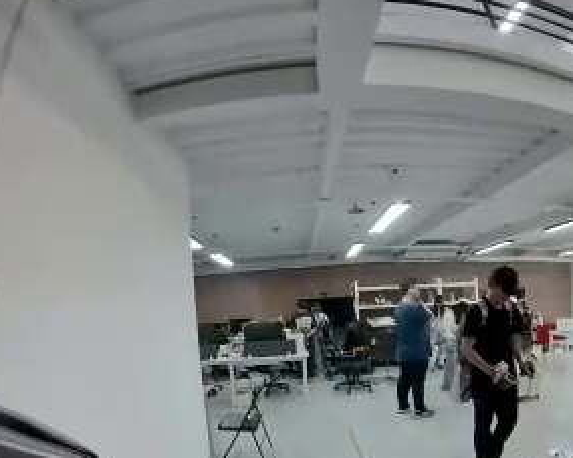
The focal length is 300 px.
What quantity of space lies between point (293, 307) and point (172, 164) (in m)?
3.25

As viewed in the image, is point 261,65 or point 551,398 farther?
point 551,398

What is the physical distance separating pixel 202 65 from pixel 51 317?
1.63 m

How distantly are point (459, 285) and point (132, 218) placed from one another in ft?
17.10

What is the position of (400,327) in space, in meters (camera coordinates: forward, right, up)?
(3.499, 1.430, -1.154)

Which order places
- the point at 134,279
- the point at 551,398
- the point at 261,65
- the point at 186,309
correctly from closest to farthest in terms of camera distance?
the point at 134,279, the point at 261,65, the point at 186,309, the point at 551,398

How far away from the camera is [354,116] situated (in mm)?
2523

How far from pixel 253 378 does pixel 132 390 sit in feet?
12.76

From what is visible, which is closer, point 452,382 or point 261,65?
point 261,65

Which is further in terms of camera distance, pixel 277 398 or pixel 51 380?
pixel 277 398

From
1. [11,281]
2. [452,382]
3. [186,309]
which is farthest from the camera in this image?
[452,382]

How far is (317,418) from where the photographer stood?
3.42 metres

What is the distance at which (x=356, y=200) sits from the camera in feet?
13.94

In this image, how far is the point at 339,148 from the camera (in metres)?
2.63

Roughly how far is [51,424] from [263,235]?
4.11 m

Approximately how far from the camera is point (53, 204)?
3.596ft

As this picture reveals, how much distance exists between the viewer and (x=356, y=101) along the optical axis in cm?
193.6

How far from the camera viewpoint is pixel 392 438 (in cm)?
263.9

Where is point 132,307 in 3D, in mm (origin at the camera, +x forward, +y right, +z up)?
(1562, -871, -397)

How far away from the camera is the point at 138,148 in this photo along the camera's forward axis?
6.434 ft

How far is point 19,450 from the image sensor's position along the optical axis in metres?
0.10

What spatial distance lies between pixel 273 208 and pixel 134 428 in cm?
332.5

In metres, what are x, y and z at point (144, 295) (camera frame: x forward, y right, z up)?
(1.736, -0.872, -0.366)
